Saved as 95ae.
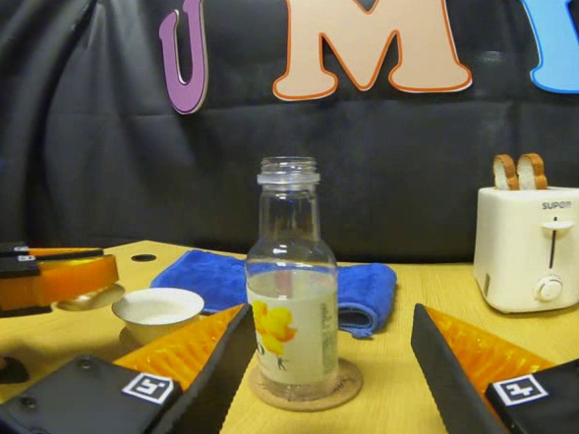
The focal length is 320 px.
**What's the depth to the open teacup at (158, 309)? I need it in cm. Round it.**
27

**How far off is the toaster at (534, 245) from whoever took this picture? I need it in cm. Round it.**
27

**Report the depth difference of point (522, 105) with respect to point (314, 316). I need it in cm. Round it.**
21

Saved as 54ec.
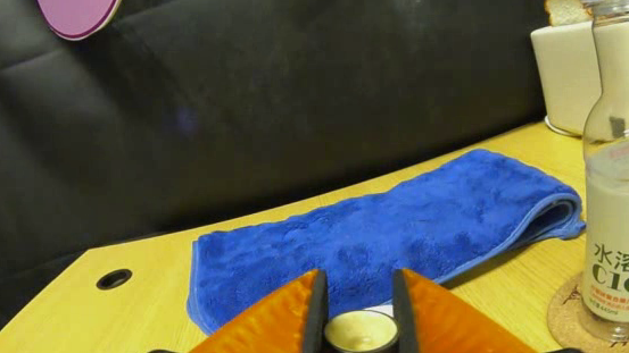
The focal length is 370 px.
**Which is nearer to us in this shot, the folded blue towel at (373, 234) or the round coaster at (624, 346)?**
round coaster

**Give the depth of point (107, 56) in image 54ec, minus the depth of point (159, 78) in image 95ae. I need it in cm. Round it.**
-27

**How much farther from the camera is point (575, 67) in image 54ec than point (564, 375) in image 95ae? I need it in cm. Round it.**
27

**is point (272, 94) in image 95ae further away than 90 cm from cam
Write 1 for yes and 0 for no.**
0

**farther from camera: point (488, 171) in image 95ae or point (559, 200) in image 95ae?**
point (488, 171) in image 95ae

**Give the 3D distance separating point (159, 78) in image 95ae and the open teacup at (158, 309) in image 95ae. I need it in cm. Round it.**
66

